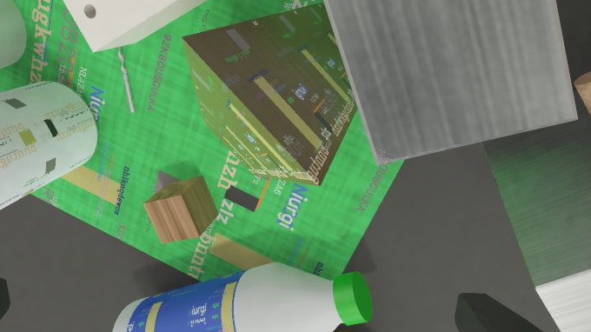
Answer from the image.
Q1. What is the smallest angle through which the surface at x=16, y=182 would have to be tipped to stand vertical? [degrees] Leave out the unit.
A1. 0

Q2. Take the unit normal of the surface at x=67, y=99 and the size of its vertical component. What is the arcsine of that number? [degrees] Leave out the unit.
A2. 0

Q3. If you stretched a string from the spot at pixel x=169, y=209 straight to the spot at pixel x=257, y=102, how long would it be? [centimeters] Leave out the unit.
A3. 20

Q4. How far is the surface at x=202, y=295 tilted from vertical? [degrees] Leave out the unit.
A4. 14

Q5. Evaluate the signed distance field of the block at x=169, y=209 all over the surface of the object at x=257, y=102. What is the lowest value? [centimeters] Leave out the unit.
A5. 3

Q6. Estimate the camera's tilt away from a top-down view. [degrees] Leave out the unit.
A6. 27

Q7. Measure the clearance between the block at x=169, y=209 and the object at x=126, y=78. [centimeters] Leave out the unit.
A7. 6

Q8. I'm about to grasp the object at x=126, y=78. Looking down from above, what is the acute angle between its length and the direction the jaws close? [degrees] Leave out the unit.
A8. 83

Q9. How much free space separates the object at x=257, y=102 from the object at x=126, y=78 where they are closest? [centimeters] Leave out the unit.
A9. 5

